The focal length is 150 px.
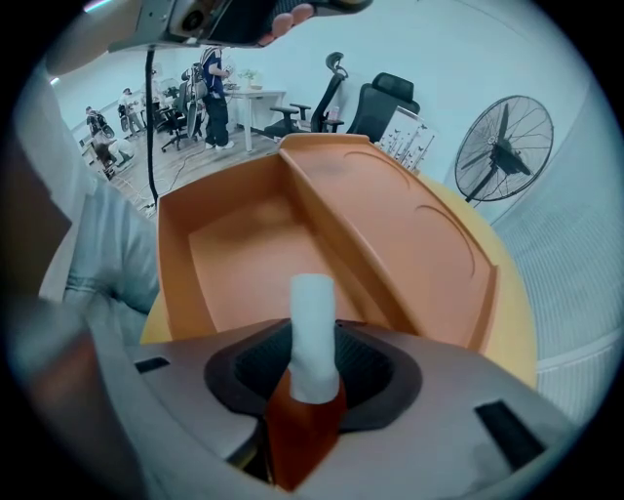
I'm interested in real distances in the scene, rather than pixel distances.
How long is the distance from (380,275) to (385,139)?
0.937 ft

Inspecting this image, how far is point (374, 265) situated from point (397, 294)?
2.3cm

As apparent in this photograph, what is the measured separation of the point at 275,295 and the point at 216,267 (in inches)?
2.65

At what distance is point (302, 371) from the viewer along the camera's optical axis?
85 mm

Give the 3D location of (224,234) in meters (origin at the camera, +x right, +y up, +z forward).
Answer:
(-0.099, 0.013, 0.149)

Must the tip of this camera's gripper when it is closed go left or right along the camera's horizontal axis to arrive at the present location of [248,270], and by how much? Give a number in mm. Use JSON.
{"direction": "left", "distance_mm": 56}

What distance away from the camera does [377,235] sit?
0.331 feet

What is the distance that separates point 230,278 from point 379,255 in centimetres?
13.2

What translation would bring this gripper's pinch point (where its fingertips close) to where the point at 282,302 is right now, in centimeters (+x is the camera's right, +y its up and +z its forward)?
(-2.1, 0.3, 1.9)

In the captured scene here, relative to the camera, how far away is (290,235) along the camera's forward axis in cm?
15.7

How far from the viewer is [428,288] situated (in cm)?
8.4

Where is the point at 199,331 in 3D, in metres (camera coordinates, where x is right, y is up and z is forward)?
(-0.084, -0.063, 0.083)

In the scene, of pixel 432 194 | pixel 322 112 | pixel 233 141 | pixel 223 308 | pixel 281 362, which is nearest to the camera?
pixel 281 362

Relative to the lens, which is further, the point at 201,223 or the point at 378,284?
the point at 201,223

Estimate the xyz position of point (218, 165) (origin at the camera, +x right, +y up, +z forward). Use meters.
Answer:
(-1.153, 0.994, 1.481)

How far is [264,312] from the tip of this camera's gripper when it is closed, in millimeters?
39

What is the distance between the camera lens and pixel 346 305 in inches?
5.04

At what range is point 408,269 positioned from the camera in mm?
90

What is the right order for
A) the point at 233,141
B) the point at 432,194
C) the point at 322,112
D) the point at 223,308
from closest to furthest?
the point at 223,308
the point at 432,194
the point at 322,112
the point at 233,141

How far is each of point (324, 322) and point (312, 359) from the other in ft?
0.090

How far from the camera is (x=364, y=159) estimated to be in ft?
0.524

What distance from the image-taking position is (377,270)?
0.295ft

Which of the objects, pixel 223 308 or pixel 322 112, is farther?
pixel 322 112

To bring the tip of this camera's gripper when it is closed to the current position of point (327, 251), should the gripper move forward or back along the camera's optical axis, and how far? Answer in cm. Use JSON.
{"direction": "forward", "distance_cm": 4.3}

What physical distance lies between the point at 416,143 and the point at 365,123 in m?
1.293

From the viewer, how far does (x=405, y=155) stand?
0.226m

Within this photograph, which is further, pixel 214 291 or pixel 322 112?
pixel 322 112
